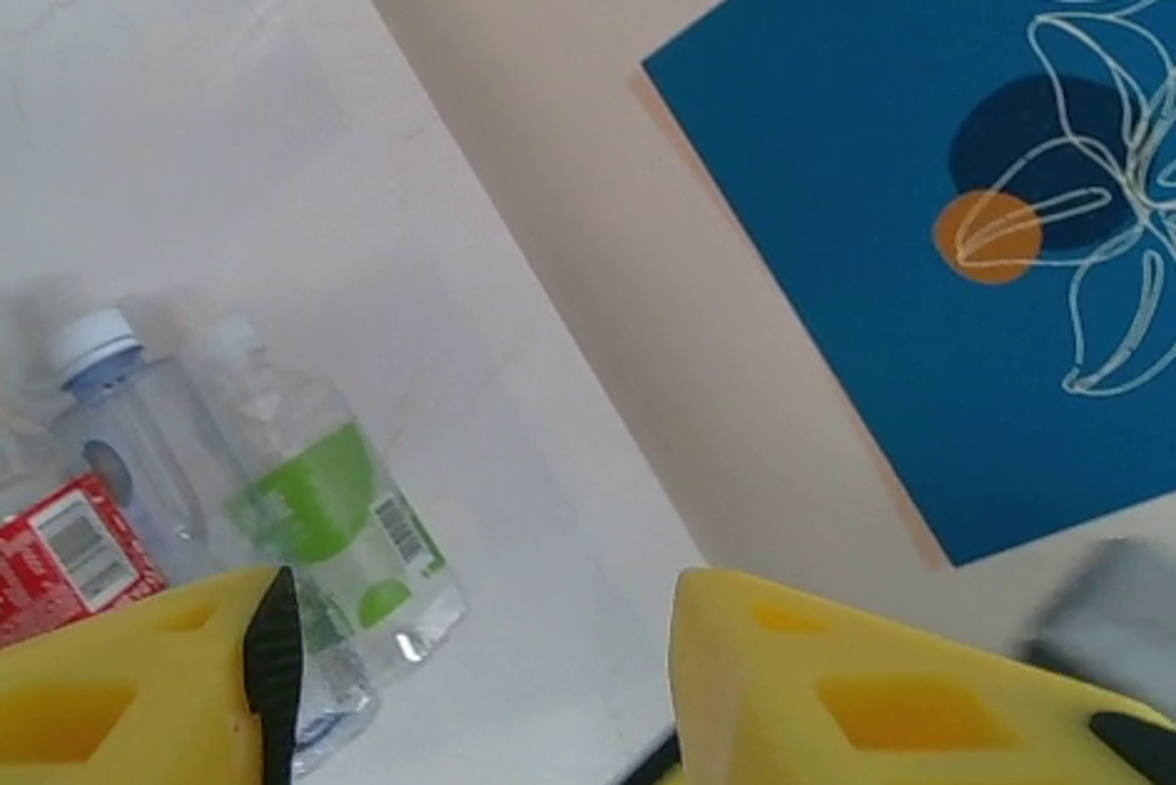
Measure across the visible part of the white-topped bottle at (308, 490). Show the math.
Physical size ≈ 16.2 cm
Endpoints: (209, 333), (418, 664)
Size in pixels = √((418 − 209)² + (664 − 333)²) = 391 px
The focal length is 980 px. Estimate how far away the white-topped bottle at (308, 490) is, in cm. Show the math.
Depth = focal length × physical size ÷ size in pixels = 980 × 16.2 ÷ 391 = 40.6 cm
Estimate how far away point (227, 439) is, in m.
0.396
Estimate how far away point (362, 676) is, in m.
0.373
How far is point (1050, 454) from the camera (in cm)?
62.3
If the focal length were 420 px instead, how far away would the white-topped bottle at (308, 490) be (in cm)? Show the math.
Depth = focal length × physical size ÷ size in pixels = 420 × 16.2 ÷ 391 = 17.4 cm
